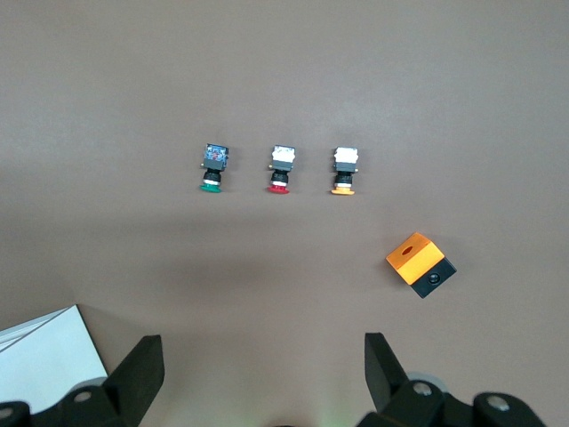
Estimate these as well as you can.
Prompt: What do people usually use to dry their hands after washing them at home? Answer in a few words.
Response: A hand towel

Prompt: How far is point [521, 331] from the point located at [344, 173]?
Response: approx. 44.3 centimetres

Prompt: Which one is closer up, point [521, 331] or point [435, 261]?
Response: point [435, 261]

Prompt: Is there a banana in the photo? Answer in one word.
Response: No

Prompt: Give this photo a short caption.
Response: Small objects below a robot gripper

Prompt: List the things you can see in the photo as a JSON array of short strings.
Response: ["small part with a green end", "small part with a red end", "small part with a yellow end", "orange and black block", "white angular object", "black gripper fingers", "plain grey-beige surface"]

